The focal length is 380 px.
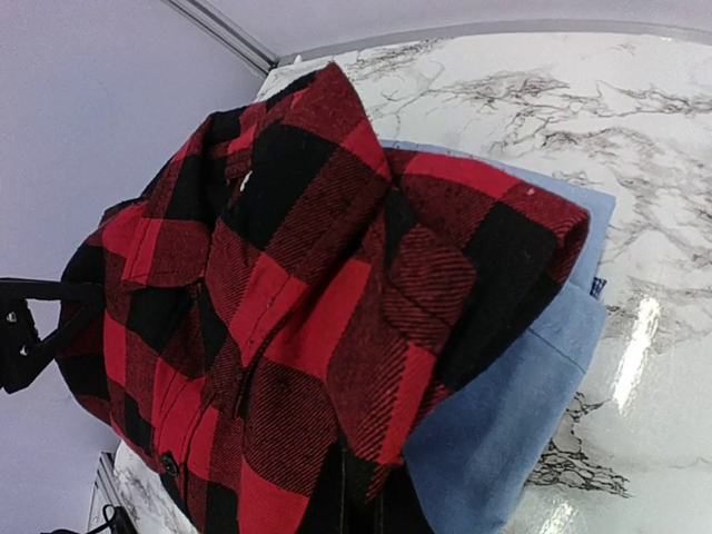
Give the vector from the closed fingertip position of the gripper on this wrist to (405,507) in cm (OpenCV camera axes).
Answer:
(1.0, -0.5, -3.1)

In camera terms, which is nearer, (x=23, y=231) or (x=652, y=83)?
(x=652, y=83)

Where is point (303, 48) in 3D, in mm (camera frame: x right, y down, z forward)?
(-65, -320, 506)

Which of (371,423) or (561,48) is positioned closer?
(371,423)

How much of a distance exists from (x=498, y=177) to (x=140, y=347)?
183mm

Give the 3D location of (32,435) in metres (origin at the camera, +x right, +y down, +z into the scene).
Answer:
(-0.502, 0.274, 0.427)

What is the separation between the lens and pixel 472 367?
0.081m

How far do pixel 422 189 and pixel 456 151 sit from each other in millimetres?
201

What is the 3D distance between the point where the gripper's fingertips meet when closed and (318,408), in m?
0.017

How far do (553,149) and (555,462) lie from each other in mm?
203

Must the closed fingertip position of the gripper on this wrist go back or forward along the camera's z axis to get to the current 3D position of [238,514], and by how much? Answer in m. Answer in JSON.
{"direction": "forward", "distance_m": 0.024}

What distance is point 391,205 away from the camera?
4.07 inches

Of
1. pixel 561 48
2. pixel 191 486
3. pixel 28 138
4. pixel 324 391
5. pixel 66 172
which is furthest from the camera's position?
pixel 66 172

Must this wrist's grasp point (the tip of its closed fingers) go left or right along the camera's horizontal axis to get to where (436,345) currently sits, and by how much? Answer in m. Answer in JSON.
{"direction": "right", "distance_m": 0.017}

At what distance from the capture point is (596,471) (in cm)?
15.9

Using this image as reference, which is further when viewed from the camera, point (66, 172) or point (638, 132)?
point (66, 172)

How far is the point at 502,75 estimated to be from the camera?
27.9 cm

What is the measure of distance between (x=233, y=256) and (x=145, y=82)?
496 mm

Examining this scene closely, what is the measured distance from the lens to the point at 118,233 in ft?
0.662

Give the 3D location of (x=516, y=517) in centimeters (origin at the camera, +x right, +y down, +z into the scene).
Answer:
(9.9, 14.8, 17.5)

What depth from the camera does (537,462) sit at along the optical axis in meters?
0.181

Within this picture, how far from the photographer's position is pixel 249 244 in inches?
4.75

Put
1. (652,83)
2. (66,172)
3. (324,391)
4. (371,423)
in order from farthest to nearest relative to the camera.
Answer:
(66,172) → (652,83) → (324,391) → (371,423)

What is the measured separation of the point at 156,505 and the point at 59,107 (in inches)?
21.06

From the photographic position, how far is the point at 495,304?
0.081m

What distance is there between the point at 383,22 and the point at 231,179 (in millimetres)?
326

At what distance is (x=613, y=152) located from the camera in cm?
20.6
